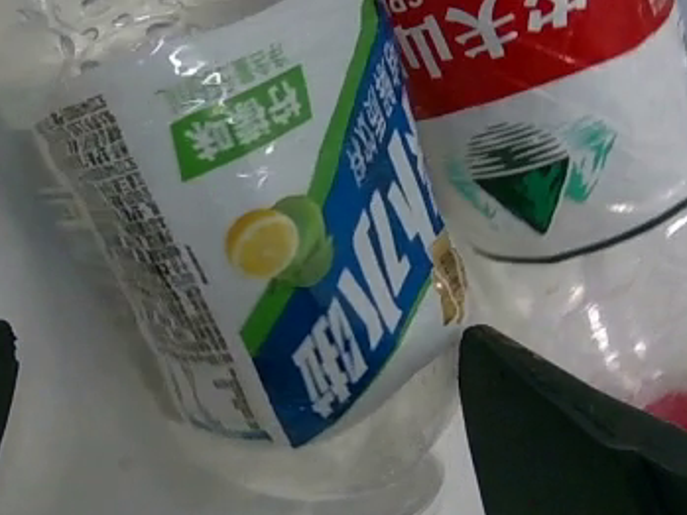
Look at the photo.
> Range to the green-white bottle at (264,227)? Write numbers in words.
one hundred twenty-one millimetres
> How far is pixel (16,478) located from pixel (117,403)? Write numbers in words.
twenty-nine millimetres
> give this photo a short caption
two labelled plastic bottles side by side
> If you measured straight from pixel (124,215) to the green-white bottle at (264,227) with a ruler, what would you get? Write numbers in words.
twenty-two millimetres
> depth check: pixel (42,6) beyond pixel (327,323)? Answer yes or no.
yes
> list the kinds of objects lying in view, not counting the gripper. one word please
bottles
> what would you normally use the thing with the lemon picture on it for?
holding a drink
